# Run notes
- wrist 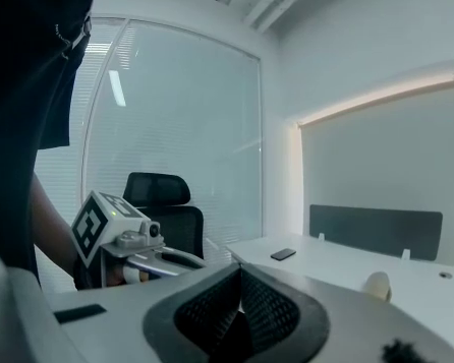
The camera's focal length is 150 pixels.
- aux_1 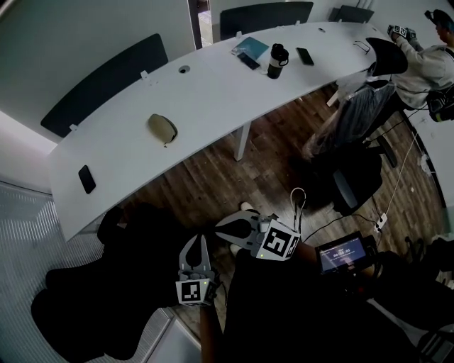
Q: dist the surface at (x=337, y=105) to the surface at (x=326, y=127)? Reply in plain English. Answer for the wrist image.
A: The real-world distance between the surface at (x=337, y=105) and the surface at (x=326, y=127) is approximately 0.198 m.
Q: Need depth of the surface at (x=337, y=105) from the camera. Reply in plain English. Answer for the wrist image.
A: The depth of the surface at (x=337, y=105) is 0.901 m.
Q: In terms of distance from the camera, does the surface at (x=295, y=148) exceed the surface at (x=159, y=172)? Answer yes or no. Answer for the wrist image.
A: yes
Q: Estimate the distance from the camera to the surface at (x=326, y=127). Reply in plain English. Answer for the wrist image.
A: The photo places the surface at (x=326, y=127) at a depth of 1.044 m.
